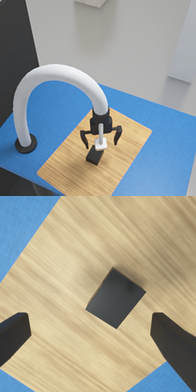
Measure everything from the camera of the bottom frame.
* **camera depth of the block at x=115, y=298:** 17 centimetres
* **camera proximity the surface at x=46, y=272 vs the surface at x=149, y=367:** the surface at x=46, y=272
* **the surface at x=49, y=243 depth value:** 19 centimetres
* **less depth (the surface at x=91, y=209 vs the surface at x=142, y=367):** the surface at x=91, y=209
* **3D distance between the surface at x=49, y=360 and the surface at x=142, y=367:** 17 centimetres
* **the surface at x=143, y=334 observed depth:** 22 centimetres
